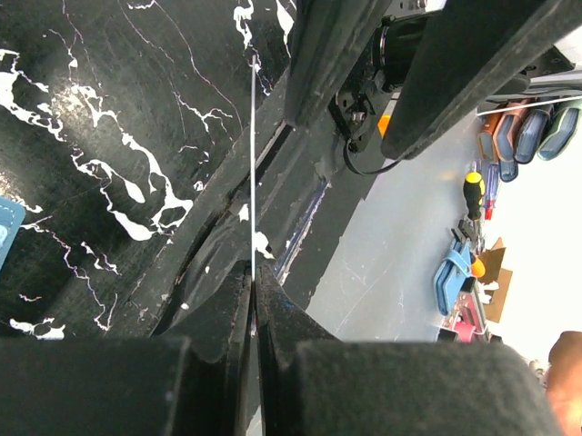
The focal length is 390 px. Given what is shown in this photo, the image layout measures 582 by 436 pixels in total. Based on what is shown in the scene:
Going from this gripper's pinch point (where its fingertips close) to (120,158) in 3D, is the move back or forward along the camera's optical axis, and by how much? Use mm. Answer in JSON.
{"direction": "forward", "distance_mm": 42}

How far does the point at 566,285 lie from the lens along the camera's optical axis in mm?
2113

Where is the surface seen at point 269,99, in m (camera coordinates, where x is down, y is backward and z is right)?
(-0.082, -0.273, -0.015)

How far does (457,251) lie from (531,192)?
216.4cm

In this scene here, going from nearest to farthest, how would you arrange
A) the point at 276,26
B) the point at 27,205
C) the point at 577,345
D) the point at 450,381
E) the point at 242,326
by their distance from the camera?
1. the point at 450,381
2. the point at 242,326
3. the point at 27,205
4. the point at 276,26
5. the point at 577,345

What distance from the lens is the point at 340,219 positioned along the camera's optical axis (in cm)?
36.5

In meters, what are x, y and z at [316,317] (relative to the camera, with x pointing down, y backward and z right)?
(0.089, -0.354, 0.022)

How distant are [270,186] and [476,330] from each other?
26.04 inches

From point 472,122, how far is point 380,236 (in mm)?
328

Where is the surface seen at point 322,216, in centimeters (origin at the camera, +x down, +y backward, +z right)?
(-0.1, -34.1, 2.6)

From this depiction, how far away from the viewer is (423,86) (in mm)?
107

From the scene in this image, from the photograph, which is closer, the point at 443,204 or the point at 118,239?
the point at 118,239

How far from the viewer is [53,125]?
164 mm

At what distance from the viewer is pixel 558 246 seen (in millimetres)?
2228

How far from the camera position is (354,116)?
1.142ft

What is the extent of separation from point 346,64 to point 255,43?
190 mm

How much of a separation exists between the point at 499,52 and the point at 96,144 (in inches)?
6.52

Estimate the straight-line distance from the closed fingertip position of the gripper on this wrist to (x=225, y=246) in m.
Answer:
0.12

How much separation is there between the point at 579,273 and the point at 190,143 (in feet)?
8.07

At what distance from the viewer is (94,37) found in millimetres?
173

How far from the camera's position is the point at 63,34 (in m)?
0.16

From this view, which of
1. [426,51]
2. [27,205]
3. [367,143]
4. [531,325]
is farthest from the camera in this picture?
[531,325]

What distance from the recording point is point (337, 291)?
0.38m

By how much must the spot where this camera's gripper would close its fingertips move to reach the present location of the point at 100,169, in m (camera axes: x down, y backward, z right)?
(-0.043, -0.035, -0.077)

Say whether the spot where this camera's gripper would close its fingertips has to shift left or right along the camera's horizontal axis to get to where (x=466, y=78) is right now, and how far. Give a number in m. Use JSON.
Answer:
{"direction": "right", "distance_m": 0.055}

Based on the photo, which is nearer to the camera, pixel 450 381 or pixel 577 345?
pixel 450 381

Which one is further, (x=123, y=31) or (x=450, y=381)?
(x=123, y=31)
